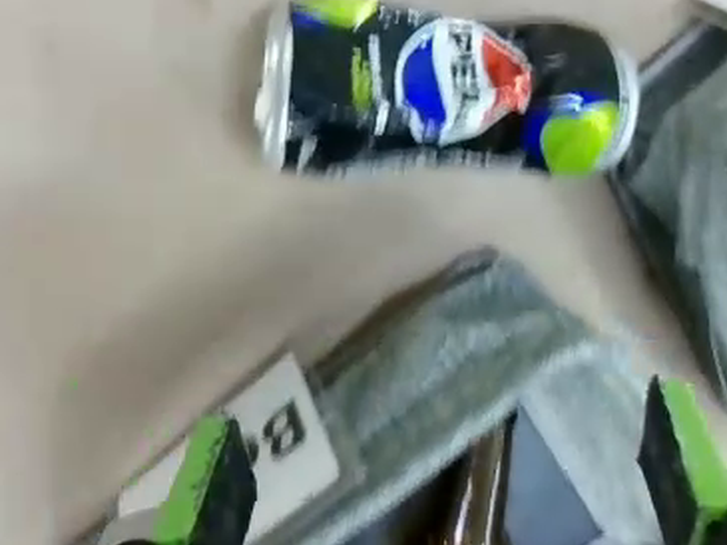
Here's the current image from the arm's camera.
1. Not the length, the width: how wide is the crushed black Pepsi can? Roughly is fine.
Approximately 5 cm.
2. What's the range from the camera to the crushed black Pepsi can? Roughly is fine.
Approximately 23 cm.
